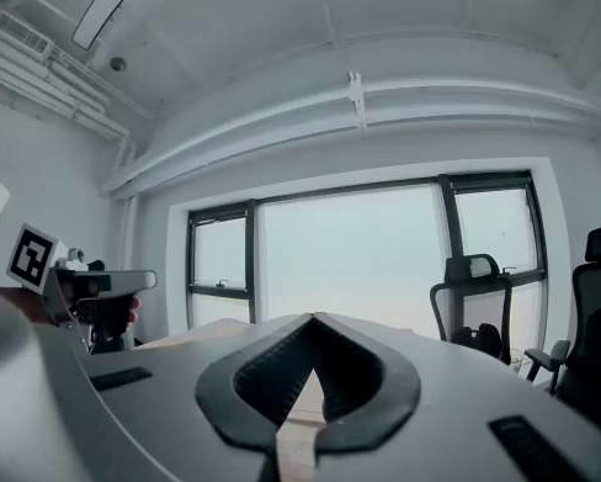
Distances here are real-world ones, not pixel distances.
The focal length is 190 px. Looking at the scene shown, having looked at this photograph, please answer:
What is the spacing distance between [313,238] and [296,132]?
0.83 m

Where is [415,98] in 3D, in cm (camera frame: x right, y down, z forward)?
(61.0, -76.3, 71.1)

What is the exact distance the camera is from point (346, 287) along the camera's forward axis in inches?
55.27

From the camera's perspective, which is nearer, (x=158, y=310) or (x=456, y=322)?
(x=456, y=322)

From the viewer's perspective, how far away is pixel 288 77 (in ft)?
4.18

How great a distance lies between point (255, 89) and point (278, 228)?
132.1cm

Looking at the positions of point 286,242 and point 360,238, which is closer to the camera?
point 360,238

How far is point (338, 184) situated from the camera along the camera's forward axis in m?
1.36

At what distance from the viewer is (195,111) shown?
5.360ft

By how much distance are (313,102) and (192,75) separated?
1733 millimetres

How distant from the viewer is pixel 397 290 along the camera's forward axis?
1.27m

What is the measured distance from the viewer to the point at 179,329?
168.5cm

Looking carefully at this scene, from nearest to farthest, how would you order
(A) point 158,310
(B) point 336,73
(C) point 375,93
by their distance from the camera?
(C) point 375,93 < (B) point 336,73 < (A) point 158,310

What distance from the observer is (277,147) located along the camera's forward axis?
4.069ft

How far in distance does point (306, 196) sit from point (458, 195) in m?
1.24

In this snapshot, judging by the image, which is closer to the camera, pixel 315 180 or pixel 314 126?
pixel 314 126

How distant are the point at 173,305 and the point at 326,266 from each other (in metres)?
1.55

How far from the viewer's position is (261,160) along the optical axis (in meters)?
1.37

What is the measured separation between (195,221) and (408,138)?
2154mm

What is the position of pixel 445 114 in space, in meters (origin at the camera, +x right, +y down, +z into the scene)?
(0.830, -0.722, 0.735)

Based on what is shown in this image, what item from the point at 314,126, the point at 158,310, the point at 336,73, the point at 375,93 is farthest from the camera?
the point at 158,310

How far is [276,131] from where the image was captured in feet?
3.27

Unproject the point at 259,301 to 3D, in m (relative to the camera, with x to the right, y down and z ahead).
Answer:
(-0.360, 0.525, 1.603)
